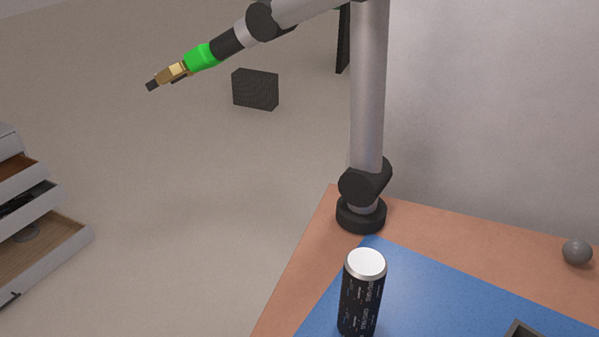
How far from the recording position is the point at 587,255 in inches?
25.84

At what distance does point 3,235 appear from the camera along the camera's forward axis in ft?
4.678

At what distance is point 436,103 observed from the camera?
0.873 m

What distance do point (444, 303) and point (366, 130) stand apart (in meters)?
0.283

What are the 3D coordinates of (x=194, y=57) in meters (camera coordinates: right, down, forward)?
(-0.197, -0.209, 0.777)

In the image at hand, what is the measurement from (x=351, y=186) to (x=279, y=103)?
214.4cm

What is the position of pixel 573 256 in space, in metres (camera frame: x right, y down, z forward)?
(0.441, 0.141, 0.663)

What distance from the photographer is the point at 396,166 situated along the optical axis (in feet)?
3.250

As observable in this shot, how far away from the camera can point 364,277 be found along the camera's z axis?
48.3 cm

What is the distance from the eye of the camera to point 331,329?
0.574 meters

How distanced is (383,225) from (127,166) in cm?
174.8

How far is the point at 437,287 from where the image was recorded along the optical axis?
0.638 metres

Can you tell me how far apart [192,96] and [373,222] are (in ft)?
7.763

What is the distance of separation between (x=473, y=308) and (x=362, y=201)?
228 millimetres

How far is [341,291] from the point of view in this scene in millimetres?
530

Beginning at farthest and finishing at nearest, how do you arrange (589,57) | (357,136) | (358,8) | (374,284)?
(589,57) → (357,136) → (358,8) → (374,284)

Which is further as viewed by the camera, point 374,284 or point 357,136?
point 357,136

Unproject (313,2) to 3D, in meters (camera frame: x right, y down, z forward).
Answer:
(0.020, -0.246, 0.612)

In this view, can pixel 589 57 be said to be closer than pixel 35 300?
Yes

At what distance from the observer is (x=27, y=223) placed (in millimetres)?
1496

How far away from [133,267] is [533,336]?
1419 mm

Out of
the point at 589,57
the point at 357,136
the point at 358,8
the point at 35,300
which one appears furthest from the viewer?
the point at 35,300

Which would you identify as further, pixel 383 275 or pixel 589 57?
pixel 589 57
